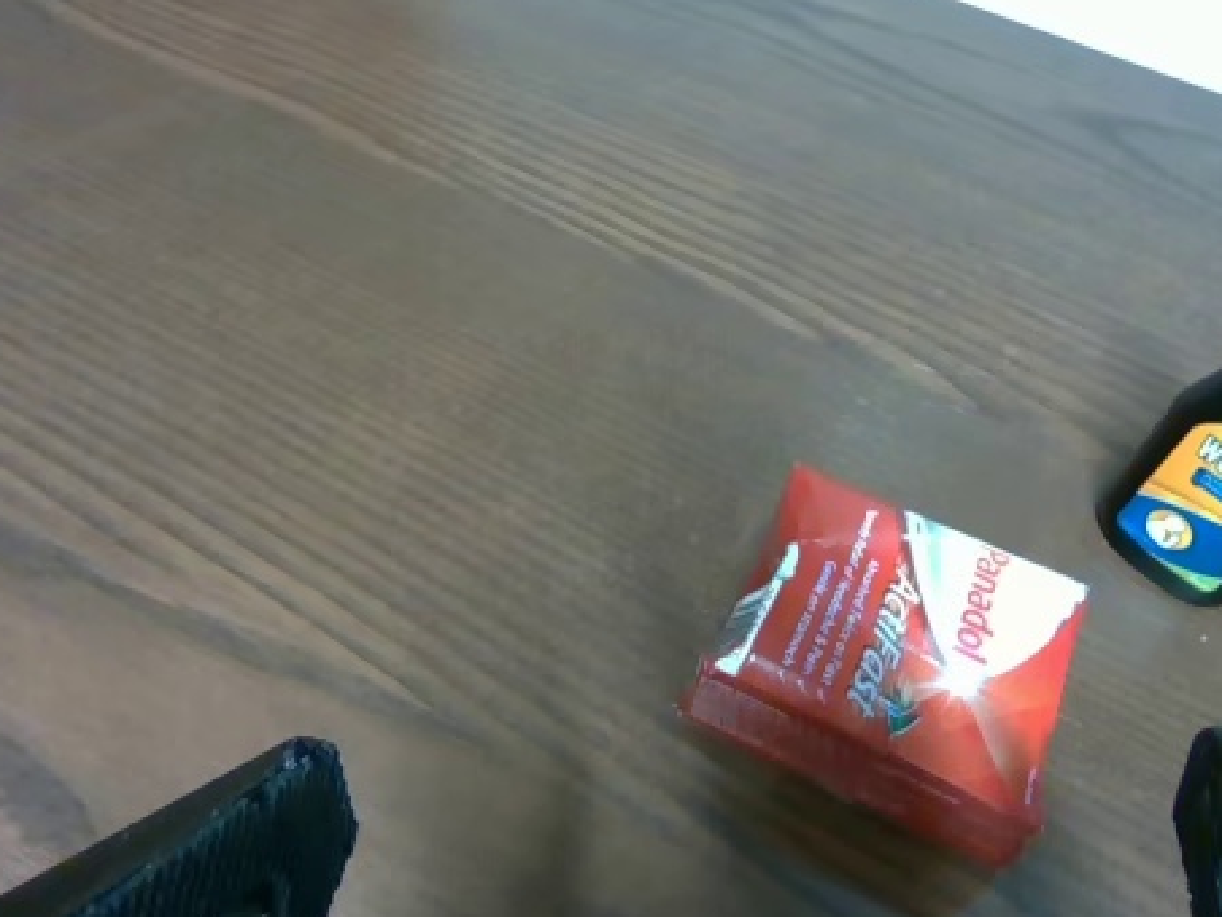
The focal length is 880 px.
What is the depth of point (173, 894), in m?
0.074
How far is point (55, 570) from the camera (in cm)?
22.2
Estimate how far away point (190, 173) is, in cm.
32.6
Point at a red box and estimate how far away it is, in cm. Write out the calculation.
Position in the image: (883, 670)
Edges: (745, 591), (1051, 732)
Size in the image = sqrt((1051 - 745)^2 + (732 - 591)^2) = 337 px
Actual size ≈ 7.9 cm
Depth = focal length * actual size / size in the image = 880 * 7.9 / 337 = 20.6 cm
